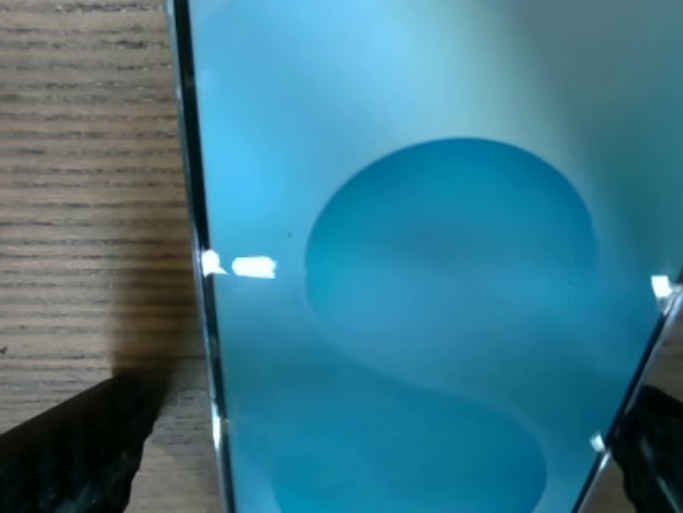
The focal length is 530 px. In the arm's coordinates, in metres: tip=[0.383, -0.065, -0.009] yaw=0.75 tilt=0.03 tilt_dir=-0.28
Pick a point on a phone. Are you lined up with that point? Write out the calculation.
Phone: pixel (477, 95)
Going straight down, the gripper lands at: (381, 408)
Gap right in the picture: about 0.011 m
Gap up in the picture: about 0.058 m
Picture right, in the arm's axes = (cos(yaw), sin(yaw)) = (cos(0.75), sin(0.75)) = (0.732, 0.682)
Picture up, in the arm's axes = (-sin(yaw), cos(yaw)) = (-0.682, 0.732)
Move = gap right * picture right + gap up * picture up = 0.011 * (0.732, 0.682) + 0.058 * (-0.682, 0.732) = (-0.032, 0.050) m
Target = tip + move = (0.383, -0.065) + (-0.032, 0.050) = (0.351, -0.015) m
Distance to move = sqrt((-0.032)^2 + 0.050^2) = 0.059 m
Lined up (within 0.02 m)? 0.059 >= 0.02, so no
